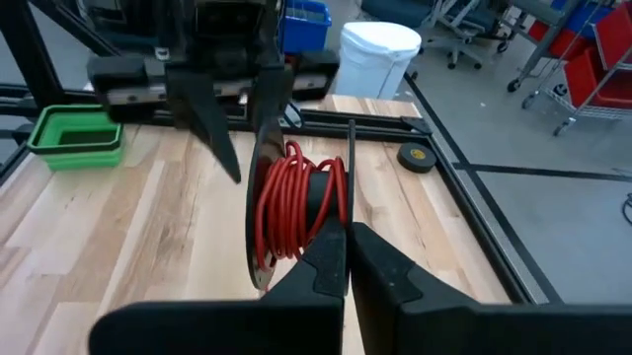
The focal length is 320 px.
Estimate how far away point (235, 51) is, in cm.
24.0
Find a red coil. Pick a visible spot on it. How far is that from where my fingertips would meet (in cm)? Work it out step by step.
Where the fingertips would meet: pixel (348, 233), depth ≈ 10.9 cm
Red coil: pixel (286, 236), depth ≈ 12.1 cm
Forward = object depth − fingertip depth = 12.1 − 10.9 = 1.2 cm
Right of the fingertips ≈ -2.2 cm
Down from the fingertips ≈ 0.3 cm
Straight-line distance = √(forward² + right² + down²) = √(1.2² + (-2.2)² + 0.3²) = 2.5 cm
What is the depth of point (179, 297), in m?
0.38
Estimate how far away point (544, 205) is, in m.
1.90
